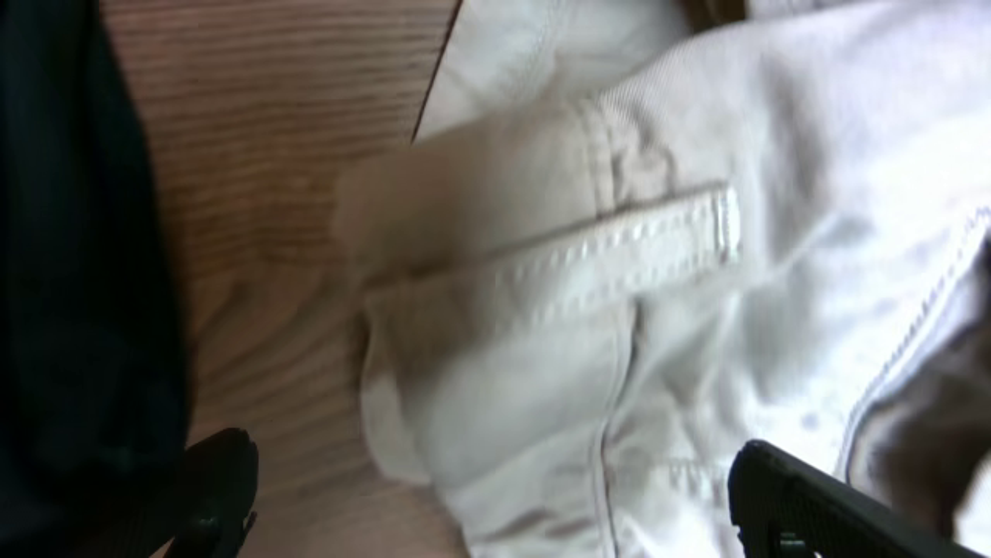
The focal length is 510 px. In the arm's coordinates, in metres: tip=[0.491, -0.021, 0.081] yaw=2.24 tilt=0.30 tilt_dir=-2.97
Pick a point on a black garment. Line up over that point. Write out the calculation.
Black garment: at (95, 411)
Spot straight below the gripper: (460, 333)
Gap right in the picture ≈ -0.099 m
Gap up in the picture ≈ -0.009 m
Picture right, in the arm's axes = (cos(yaw), sin(yaw)) = (cos(2.24), sin(2.24)) = (-0.620, 0.784)
Picture up, in the arm's axes = (-sin(yaw), cos(yaw)) = (-0.784, -0.620)
Move = gap right × picture right + gap up × picture up = -0.099 × (-0.620, 0.784) + (-0.009) × (-0.784, -0.620) = (0.068, -0.072) m
Goal = tip + move = (0.491, -0.021) + (0.068, -0.072) = (0.559, -0.093) m
Length of the move = √(0.068² + (-0.072)²) = 0.099 m
Lined up before the move (within 0.02 m)? 0.099 ≥ 0.02, so no
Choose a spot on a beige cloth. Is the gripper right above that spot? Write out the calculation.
Beige cloth: at (661, 256)
Spot straight below the gripper: (460, 333)
Gap right in the picture ≈ 0.075 m
Gap up in the picture ≈ 0.025 m
Picture right, in the arm's axes = (cos(yaw), sin(yaw)) = (cos(2.24), sin(2.24)) = (-0.620, 0.784)
Picture up, in the arm's axes = (-sin(yaw), cos(yaw)) = (-0.784, -0.620)
Move = gap right × picture right + gap up × picture up = 0.075 × (-0.620, 0.784) + 0.025 × (-0.784, -0.620) = (-0.066, 0.043) m
Goal = tip + move = (0.491, -0.021) + (-0.066, 0.043) = (0.425, 0.022) m
Length of the move = √((-0.066)² + 0.043²) = 0.079 m
Lined up (within 0.02 m)? 0.079 ≥ 0.02, so no
